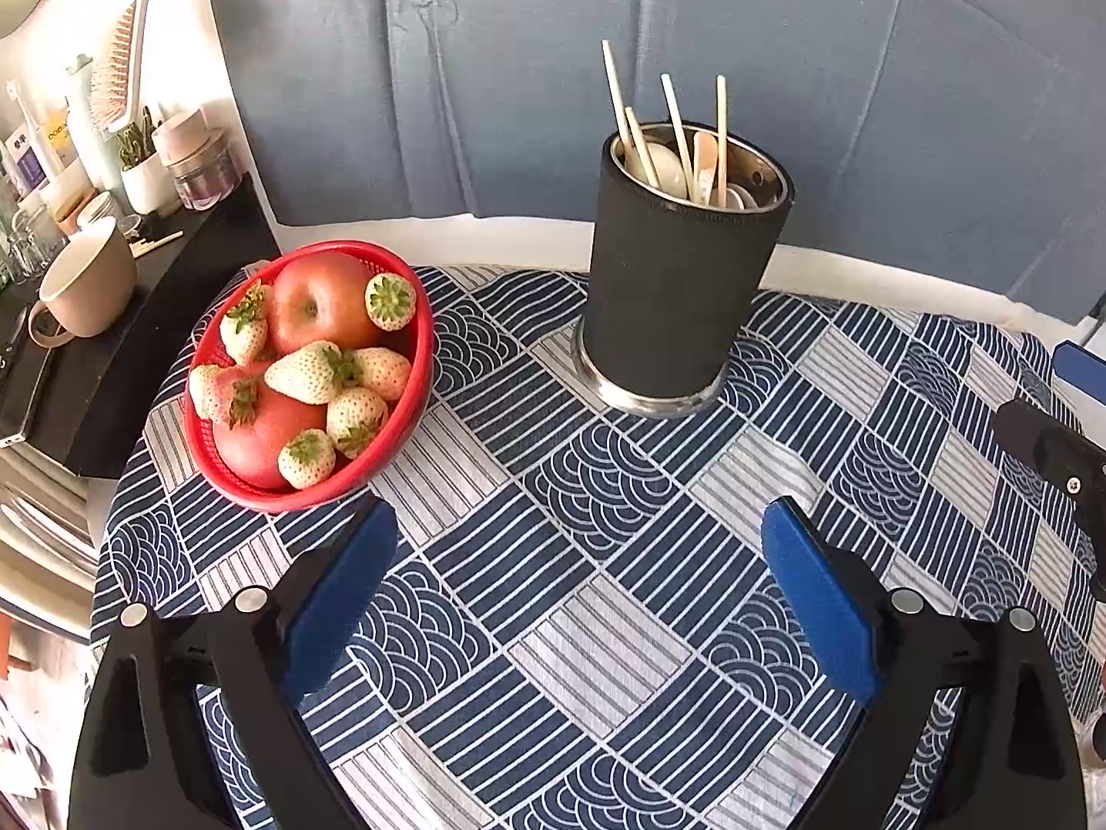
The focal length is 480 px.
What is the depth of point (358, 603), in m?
0.09
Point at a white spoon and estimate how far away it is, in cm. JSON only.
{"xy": [668, 166], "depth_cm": 26.3}
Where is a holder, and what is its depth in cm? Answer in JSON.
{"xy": [679, 301], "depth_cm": 24.7}
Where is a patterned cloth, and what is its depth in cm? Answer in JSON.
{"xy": [579, 563], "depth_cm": 25.8}
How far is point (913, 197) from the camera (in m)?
0.36
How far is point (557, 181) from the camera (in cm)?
40.6
